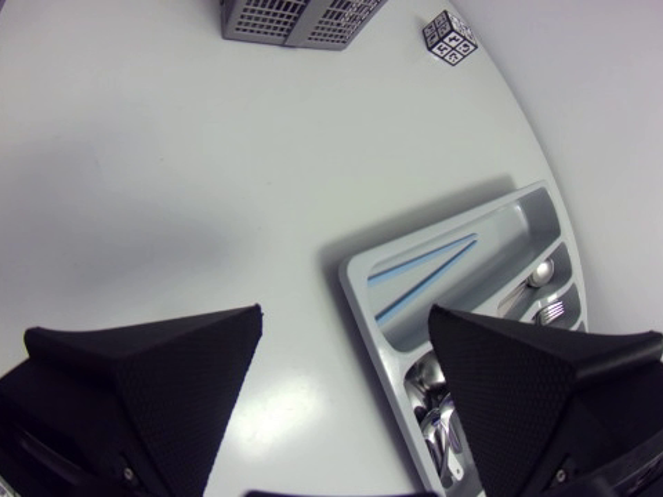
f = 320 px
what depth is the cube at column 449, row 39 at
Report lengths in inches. 14.8 inches
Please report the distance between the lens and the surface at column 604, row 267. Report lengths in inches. 20.1 inches
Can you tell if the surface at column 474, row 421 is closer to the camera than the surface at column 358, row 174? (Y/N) Y
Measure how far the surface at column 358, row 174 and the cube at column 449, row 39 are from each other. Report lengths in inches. 12.2 inches
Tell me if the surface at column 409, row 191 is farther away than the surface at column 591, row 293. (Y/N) N
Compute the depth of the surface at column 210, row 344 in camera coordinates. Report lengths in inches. 3.0 inches
